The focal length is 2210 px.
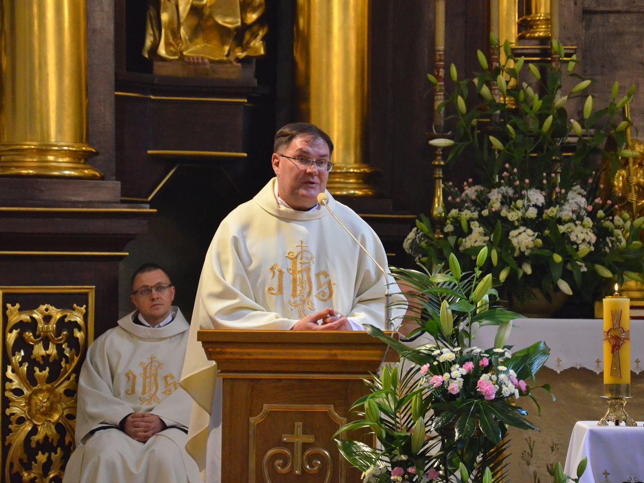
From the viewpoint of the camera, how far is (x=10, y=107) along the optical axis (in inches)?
458

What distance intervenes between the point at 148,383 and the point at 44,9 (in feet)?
6.79

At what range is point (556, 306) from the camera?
11.8m

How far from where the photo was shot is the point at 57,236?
1116 centimetres

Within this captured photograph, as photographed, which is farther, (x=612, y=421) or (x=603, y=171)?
(x=603, y=171)

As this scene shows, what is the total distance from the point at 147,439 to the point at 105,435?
274mm

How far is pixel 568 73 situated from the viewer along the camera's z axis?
40.9 ft

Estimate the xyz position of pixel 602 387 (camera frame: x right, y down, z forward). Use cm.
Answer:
(145, 75, 1141)

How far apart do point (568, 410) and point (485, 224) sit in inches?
42.1

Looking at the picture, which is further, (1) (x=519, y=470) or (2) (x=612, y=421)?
(1) (x=519, y=470)

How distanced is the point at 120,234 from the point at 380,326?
2.72m

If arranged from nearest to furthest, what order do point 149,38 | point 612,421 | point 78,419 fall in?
1. point 612,421
2. point 78,419
3. point 149,38

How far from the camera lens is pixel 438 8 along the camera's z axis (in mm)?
12887

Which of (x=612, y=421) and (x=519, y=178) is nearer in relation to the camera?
(x=612, y=421)

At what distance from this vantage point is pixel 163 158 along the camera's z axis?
44.5 ft

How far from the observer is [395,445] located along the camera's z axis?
248 inches

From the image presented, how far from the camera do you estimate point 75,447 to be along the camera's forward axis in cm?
1116

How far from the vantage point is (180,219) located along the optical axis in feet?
48.4

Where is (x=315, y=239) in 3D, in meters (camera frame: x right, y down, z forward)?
(-0.03, -0.01, 9.24)

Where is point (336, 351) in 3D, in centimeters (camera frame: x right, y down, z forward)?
(5, 35, 710)

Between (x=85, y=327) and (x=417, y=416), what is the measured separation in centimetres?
533

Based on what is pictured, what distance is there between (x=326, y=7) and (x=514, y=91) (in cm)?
157

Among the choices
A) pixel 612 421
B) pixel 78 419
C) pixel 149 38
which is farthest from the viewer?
pixel 149 38
